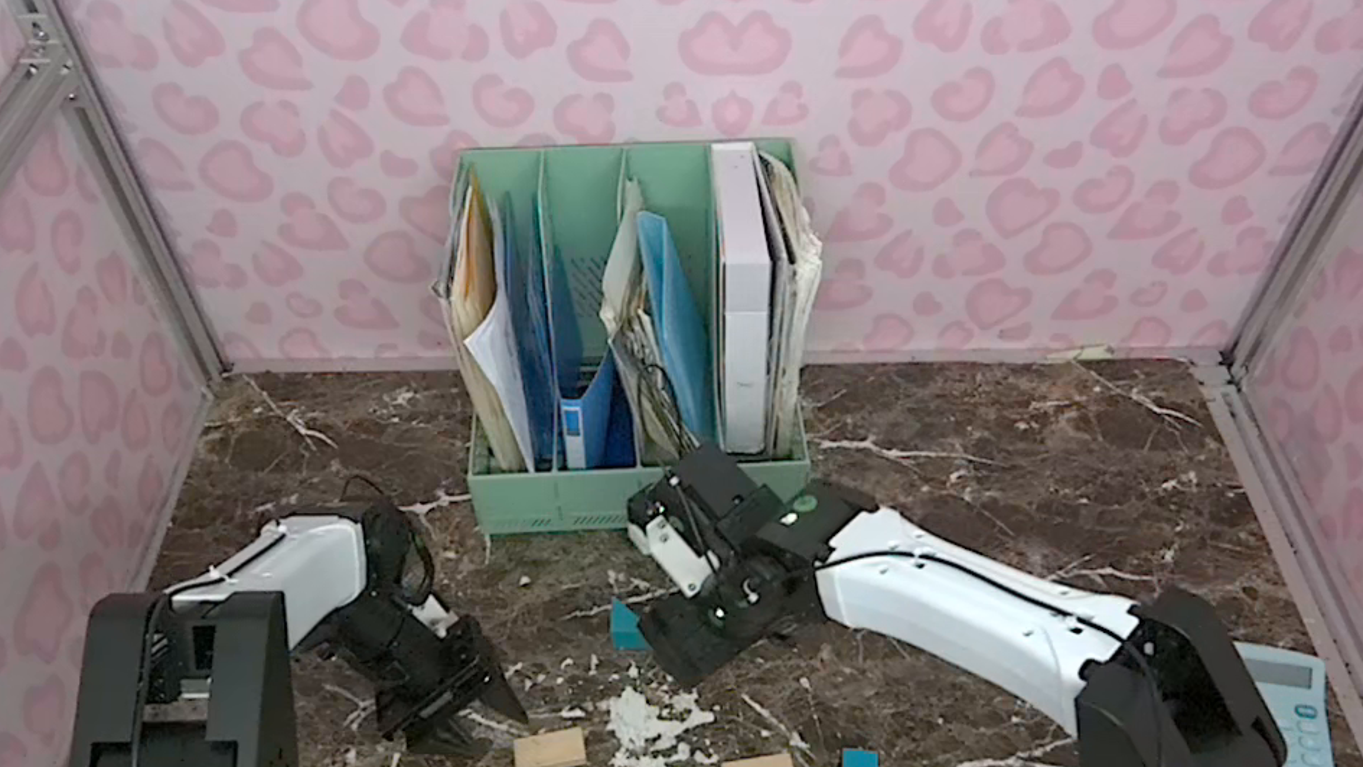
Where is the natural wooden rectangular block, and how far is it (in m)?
(548, 751), 0.928 m
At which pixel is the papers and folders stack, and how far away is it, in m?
(726, 365), 1.054 m
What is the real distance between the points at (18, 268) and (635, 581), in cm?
61.6
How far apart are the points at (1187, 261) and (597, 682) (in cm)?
78.0
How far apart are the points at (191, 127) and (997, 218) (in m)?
0.816
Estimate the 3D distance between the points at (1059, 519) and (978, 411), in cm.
15.8
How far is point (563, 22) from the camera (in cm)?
97.2
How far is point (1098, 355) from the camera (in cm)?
125.7
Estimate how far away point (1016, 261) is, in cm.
117.9
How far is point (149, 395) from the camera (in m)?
1.155
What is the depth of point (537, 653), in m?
1.002
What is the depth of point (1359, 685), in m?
0.999
